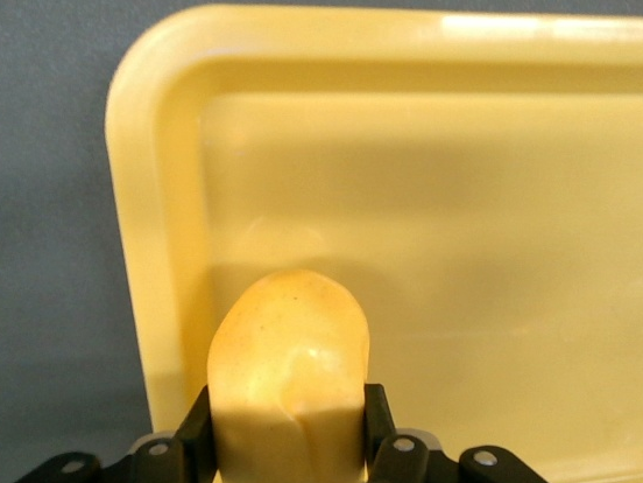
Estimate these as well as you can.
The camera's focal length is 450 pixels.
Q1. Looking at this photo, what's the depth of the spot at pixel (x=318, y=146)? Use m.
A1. I'd say 0.172 m.

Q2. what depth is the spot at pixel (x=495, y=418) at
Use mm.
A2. I'd estimate 230 mm.

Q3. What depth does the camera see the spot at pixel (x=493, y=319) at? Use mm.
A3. Looks like 210 mm.

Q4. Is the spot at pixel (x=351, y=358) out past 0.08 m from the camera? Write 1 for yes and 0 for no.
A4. 1

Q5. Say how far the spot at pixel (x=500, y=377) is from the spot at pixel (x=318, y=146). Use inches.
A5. Around 5.7 in, point to point.

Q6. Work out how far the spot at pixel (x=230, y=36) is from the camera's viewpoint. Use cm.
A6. Maybe 13.4 cm.

